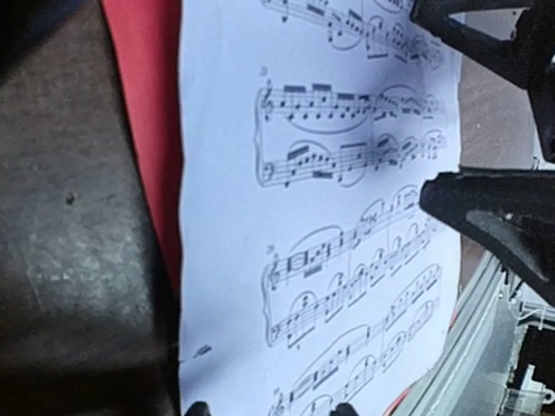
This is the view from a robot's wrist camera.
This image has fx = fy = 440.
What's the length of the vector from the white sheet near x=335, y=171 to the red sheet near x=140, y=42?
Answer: 3.0 in
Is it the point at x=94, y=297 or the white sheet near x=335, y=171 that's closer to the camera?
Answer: The point at x=94, y=297
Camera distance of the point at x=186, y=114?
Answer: 3.5 in
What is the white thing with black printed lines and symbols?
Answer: It is a page of sheet music.
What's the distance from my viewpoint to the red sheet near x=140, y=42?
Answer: 3.1 in
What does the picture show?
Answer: A printed page of sheet music lies over something red on a dark brown surface, with black gripper fingers reaching in from the right.
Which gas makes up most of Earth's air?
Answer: Nitrogen
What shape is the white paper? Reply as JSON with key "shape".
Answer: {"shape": "rectangular"}
